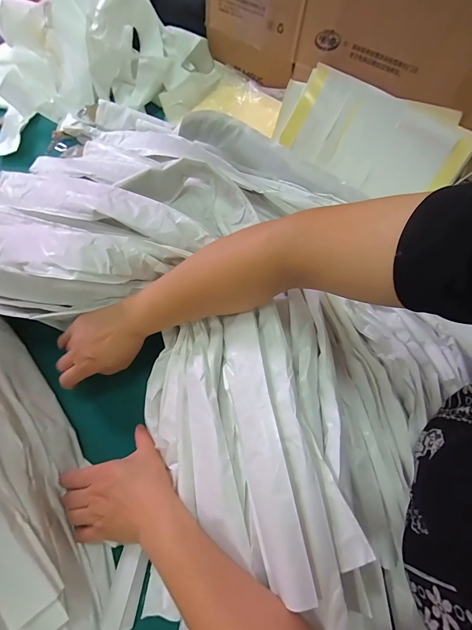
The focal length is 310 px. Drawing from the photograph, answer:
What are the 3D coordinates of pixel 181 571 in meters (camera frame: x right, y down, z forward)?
(-0.049, 0.231, 0.280)

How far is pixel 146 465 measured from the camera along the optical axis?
0.355 metres

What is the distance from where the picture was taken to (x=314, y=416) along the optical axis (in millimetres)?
318

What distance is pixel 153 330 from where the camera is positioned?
0.382 meters

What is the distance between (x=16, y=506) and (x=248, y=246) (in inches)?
13.17

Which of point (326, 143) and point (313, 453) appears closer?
point (313, 453)

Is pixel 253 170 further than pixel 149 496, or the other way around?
pixel 253 170

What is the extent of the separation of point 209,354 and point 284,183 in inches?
12.20

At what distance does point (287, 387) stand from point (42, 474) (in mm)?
297

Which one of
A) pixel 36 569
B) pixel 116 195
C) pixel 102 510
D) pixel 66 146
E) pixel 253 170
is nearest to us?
pixel 36 569

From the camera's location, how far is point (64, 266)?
357 millimetres

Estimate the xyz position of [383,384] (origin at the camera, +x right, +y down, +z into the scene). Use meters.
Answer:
(0.178, 0.085, 0.373)

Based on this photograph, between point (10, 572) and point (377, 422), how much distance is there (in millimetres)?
389

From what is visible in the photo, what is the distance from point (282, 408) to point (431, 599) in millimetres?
175

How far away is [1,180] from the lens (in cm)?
49.0

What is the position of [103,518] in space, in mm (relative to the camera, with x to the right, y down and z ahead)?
(-137, 212, 326)

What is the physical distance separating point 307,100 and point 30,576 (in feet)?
2.330

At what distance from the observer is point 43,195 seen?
17.13 inches

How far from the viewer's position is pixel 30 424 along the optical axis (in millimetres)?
382

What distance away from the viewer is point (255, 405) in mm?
309

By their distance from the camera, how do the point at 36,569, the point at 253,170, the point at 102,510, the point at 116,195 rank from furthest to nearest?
the point at 253,170, the point at 116,195, the point at 102,510, the point at 36,569

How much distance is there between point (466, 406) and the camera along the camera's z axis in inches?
9.89

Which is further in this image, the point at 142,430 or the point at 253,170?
the point at 253,170
